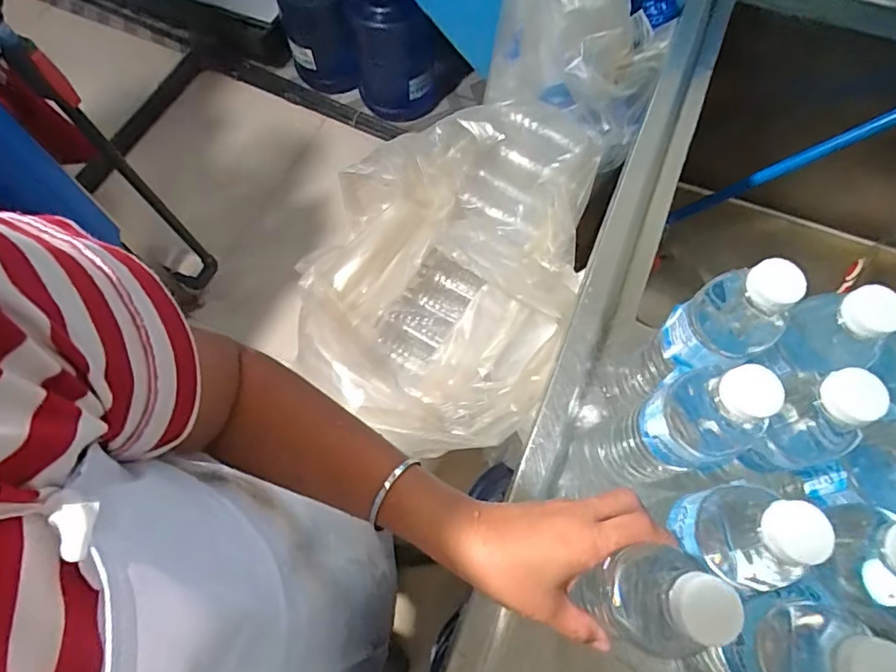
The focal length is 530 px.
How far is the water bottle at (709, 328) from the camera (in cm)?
42.1
